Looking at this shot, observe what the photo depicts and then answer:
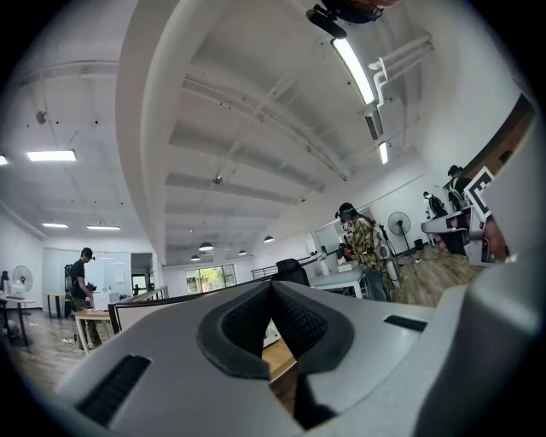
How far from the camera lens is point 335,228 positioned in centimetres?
548.5

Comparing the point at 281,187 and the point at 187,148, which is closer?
the point at 187,148

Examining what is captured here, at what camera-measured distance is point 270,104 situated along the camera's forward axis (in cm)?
168.0

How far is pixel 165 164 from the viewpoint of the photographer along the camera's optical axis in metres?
2.382

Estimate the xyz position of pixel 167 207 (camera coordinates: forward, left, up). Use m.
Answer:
(3.722, 3.488, 0.387)

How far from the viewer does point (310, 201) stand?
5.691 meters

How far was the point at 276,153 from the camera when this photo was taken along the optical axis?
3.028 metres

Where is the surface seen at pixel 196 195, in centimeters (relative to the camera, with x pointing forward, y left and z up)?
(372.6, 231.2, 73.7)

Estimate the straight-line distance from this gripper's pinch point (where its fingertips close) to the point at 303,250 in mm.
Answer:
5999

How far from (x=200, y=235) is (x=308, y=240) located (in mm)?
4999

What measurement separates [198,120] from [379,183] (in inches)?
222.66

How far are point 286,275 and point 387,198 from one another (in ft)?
15.642

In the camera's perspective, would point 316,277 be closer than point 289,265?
No

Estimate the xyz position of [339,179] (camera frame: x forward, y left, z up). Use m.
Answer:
(4.831, -2.912, 1.640)

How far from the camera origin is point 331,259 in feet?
8.120

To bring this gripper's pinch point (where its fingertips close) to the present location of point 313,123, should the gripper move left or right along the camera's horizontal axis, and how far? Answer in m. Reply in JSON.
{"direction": "right", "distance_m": 0.889}

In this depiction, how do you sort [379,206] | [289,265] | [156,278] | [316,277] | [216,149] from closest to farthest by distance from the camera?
1. [289,265]
2. [316,277]
3. [216,149]
4. [156,278]
5. [379,206]

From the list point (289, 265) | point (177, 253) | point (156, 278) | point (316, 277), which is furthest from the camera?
point (177, 253)

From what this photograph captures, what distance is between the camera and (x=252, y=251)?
6.741 m

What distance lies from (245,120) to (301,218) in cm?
465.3

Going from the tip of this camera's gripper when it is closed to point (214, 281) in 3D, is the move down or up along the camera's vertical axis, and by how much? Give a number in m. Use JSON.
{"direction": "down", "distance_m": 2.836}

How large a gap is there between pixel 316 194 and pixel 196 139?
4946mm

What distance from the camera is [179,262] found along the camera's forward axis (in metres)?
5.003

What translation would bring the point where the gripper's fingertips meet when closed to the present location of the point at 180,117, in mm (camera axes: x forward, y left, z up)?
(1475, 1530, 1793)

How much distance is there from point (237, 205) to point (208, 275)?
3550 mm

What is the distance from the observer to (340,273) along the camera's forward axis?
5.169ft
